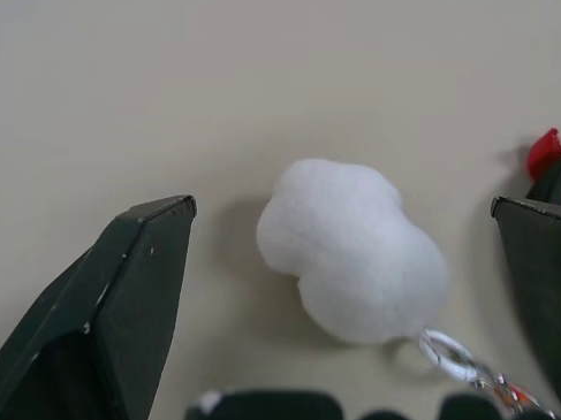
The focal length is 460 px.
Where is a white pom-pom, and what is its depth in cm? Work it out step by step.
Pixel: (351, 247)
Edge pixels: (284, 171), (421, 333)
Size in the image = √((421 − 284)² + (333 − 171)²) = 212 px
True size ≈ 5.8 cm
Distance = focal length × true size ÷ size in the image = 460 × 5.8 ÷ 212 = 12.6 cm
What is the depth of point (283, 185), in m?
0.131
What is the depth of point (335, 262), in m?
0.117
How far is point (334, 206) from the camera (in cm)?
12.2
